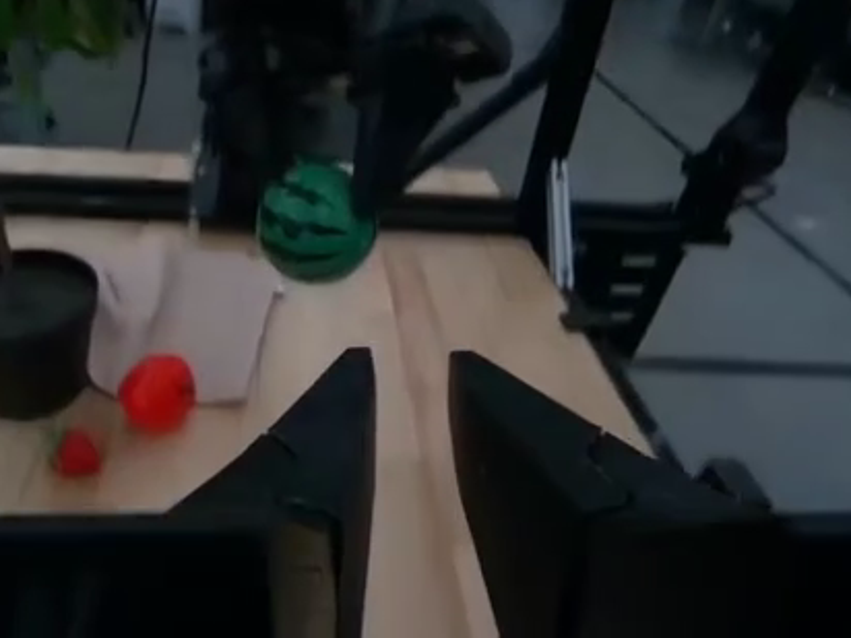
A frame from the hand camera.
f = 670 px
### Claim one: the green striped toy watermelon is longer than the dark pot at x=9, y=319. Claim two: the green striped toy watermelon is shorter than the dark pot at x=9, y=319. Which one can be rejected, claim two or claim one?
claim one

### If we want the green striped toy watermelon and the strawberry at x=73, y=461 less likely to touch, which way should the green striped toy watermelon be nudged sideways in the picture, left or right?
right

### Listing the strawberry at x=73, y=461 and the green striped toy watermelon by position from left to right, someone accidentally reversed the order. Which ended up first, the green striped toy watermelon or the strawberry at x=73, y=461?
the green striped toy watermelon

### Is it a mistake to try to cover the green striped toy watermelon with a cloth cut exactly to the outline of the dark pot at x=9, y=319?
no

